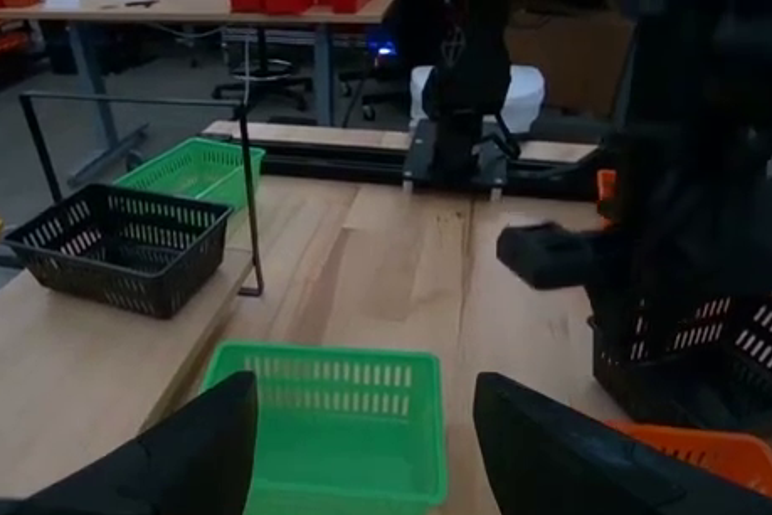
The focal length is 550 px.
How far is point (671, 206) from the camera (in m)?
0.269
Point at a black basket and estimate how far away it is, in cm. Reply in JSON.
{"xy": [121, 248], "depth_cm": 50.4}
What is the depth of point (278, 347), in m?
0.375
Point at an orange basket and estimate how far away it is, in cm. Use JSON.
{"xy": [734, 455], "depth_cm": 30.6}
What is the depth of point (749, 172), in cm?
24.5
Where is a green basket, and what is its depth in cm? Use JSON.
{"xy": [348, 455], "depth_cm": 37.2}
